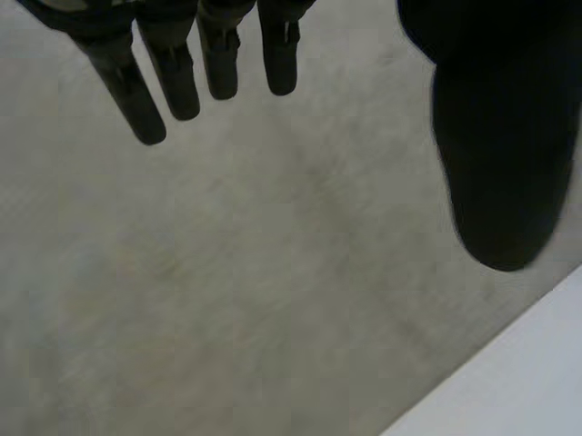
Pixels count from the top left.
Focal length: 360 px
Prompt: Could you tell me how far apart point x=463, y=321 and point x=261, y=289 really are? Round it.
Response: ~0.37 m

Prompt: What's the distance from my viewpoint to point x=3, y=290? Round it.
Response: About 0.50 m.

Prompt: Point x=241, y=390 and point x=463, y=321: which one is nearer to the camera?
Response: Closer: point x=241, y=390

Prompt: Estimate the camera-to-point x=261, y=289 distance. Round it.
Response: That's 0.58 m.

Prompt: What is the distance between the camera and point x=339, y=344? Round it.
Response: Point x=339, y=344 sits about 0.59 m away.

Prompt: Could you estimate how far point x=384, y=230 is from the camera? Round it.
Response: The camera is 0.64 m from point x=384, y=230.

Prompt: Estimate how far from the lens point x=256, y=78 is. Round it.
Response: Approximately 0.65 m.

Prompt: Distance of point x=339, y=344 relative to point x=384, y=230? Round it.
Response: The distance is about 0.21 m.

